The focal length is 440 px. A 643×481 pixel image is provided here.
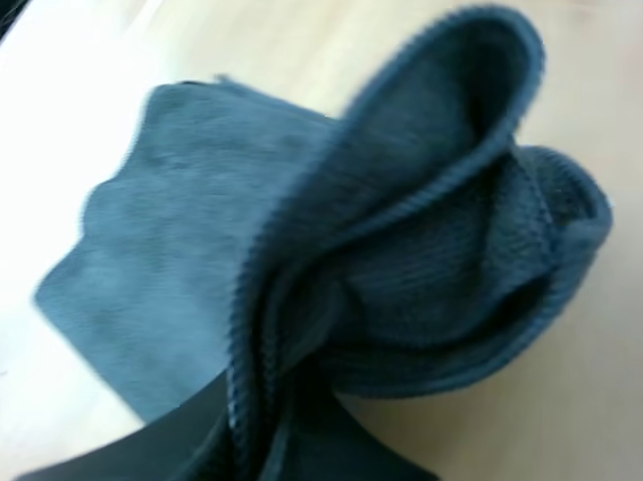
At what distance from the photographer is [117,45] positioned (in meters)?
0.369

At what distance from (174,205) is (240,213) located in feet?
0.151

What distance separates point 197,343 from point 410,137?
0.493 feet

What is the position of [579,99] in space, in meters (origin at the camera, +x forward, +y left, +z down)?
(0.194, -0.115, -0.063)

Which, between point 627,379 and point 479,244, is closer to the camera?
point 479,244

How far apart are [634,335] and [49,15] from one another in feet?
1.793

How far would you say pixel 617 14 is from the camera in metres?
0.198

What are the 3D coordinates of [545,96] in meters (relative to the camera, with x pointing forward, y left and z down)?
(0.201, -0.103, -0.066)

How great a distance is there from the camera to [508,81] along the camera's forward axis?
4.52 inches

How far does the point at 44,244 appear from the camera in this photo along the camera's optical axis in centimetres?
32.6

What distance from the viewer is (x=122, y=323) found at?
0.774 ft

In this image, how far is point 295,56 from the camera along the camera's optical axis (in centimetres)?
27.7

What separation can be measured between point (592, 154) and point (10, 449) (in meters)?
0.361

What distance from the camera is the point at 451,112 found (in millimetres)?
113

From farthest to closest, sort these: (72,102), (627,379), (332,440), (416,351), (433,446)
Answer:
(72,102) > (433,446) > (627,379) > (416,351) > (332,440)

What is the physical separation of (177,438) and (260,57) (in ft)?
0.891

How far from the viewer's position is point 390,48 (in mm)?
248

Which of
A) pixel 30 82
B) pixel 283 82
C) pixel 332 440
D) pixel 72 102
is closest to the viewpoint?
pixel 332 440

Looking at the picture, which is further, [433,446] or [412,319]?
[433,446]

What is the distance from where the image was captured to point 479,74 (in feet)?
0.373

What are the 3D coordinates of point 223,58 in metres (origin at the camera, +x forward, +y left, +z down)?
(0.306, 0.068, -0.126)

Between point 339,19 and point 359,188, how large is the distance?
20.8cm

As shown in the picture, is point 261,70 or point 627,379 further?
point 261,70
